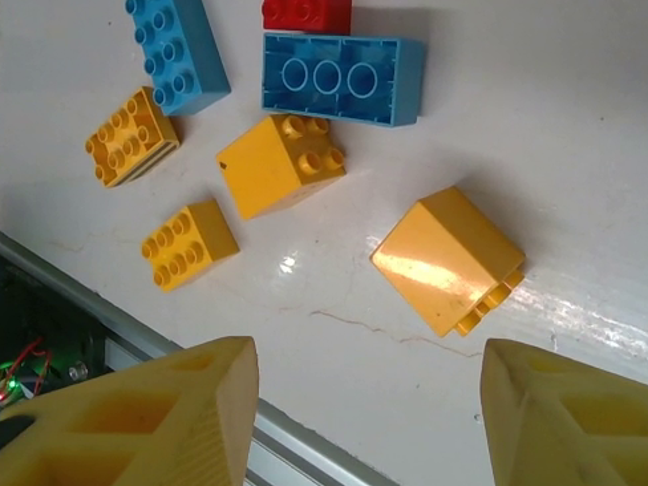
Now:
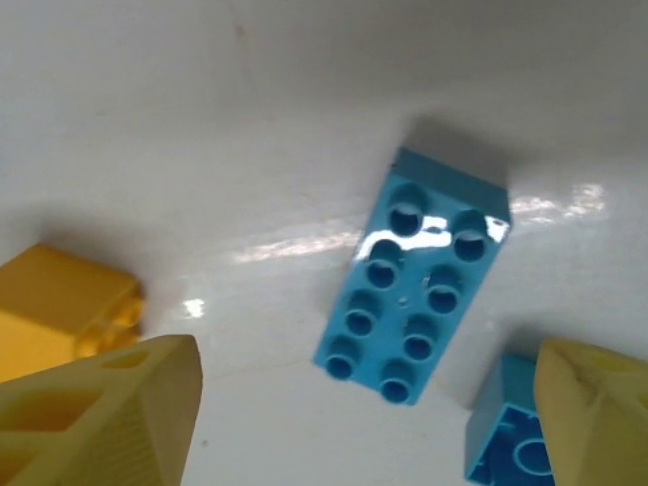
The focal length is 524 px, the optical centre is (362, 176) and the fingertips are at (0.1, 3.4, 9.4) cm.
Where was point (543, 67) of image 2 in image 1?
out of view
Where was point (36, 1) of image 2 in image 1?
[608, 10]
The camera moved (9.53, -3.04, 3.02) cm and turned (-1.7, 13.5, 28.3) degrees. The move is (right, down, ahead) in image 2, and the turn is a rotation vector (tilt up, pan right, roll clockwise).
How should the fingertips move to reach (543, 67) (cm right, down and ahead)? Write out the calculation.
In image 1: out of view, so can't triangulate
Depth ≈ 12.4 cm
Right of the camera = (x - centre x) · depth / focal length = (543 - 362) · 12.4 / 524 = 4.3 cm
Down from the camera = (y - centre y) · depth / focal length = (67 - 176) · 12.4 / 524 = -2.6 cm
From the fingertips = (right, down, depth) - fingertips = (4.3, -2.6, 12.4) - (0.1, 3.4, 9.4) = (4.2, -6.0, 3.0) cm
Between the fingers? no
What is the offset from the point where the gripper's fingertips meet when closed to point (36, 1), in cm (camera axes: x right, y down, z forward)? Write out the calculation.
In image 1: (608, 10)
Lens distortion: small
Without the rotation = (608, 10) rotated by (1.7, -13.5, -28.3) degrees = (373, -60)
Parallax in x = 373 - 36 = 337 px
Pixels from centre = 373 - 362 = 11 px
Depth = (focal length · move right - pixels from centre · move ahead) / parallax = (524 · 9.53 - 11 · 3.02) / 337 = (4993.72 - 33.22) / 337 = 4960.5 / 337 = 14.7 cm
Right of the camera ≈ -9.3 cm
Down from the camera ≈ -5.0 cm
From the fingertips = (right, down, depth) - fingertips = (-9.3, -5.0, 14.7) - (0.1, 3.4, 9.4) = (-9.4, -8.4, 5.3) cm
Between the fingers? no
